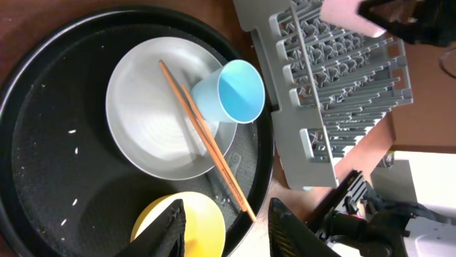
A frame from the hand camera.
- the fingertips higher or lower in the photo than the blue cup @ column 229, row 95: Lower.
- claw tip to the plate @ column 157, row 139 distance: 8.9 inches.
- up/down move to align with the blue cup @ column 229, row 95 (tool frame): Down: 0.9 inches.
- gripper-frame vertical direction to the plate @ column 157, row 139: Down.
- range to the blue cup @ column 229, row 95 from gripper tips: 9.0 inches.
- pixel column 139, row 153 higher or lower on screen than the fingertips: Higher.
